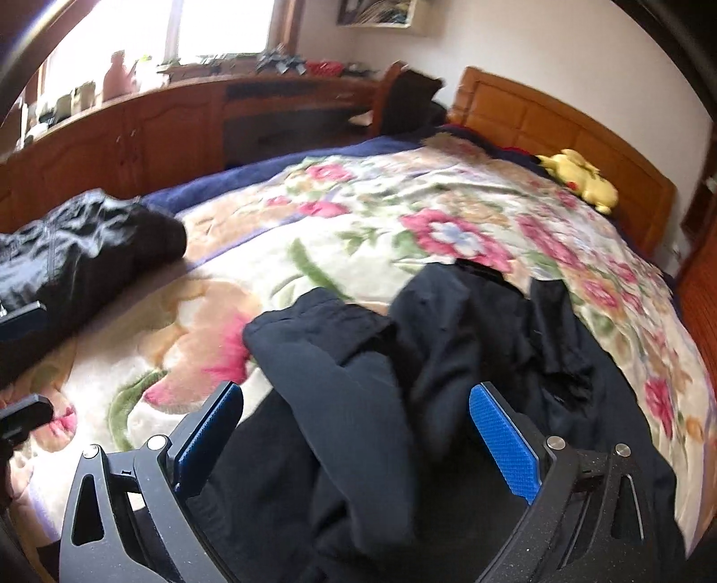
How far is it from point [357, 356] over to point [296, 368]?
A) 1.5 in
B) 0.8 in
A
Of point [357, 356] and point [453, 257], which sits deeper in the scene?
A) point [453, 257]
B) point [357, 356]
A
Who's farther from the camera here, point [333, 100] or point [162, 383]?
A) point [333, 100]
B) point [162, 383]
A
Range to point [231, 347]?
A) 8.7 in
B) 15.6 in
A
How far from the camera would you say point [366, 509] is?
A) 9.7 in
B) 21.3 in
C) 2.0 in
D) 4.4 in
D
